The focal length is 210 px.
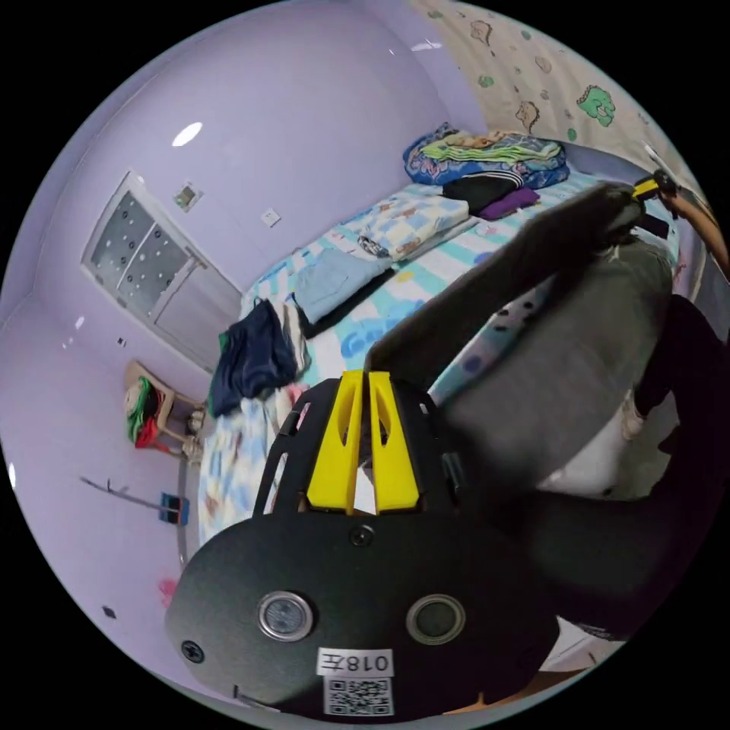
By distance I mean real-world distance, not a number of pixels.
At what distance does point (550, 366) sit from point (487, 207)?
33.61 inches

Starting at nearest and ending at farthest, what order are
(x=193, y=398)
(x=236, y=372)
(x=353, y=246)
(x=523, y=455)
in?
(x=523, y=455), (x=236, y=372), (x=353, y=246), (x=193, y=398)

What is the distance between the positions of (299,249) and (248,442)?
1.816m

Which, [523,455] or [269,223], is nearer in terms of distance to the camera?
[523,455]

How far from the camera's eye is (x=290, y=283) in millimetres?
1330

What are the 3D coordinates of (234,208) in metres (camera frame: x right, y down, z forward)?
(-1.136, -1.382, 1.289)

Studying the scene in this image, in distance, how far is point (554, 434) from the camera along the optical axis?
30.2 cm

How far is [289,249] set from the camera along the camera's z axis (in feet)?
5.687

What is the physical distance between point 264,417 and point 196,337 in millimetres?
2238

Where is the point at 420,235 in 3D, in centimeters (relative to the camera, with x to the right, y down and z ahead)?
(21.3, -54.7, 74.8)

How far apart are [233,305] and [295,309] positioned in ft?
4.883

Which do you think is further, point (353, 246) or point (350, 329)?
point (353, 246)

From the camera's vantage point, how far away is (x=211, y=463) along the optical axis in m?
0.546

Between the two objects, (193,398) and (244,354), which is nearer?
(244,354)

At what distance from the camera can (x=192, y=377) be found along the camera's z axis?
2.184 meters

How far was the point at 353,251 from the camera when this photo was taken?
1.143 metres

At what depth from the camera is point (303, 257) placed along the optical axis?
5.001 ft

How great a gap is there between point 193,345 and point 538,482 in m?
2.970

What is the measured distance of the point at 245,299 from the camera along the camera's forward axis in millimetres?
1653

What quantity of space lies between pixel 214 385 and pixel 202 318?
1.693 meters

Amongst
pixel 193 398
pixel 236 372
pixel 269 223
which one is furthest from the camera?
pixel 193 398

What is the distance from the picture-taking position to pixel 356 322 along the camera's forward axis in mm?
779

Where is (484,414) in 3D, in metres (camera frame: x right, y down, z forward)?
(0.238, 0.089, 0.390)
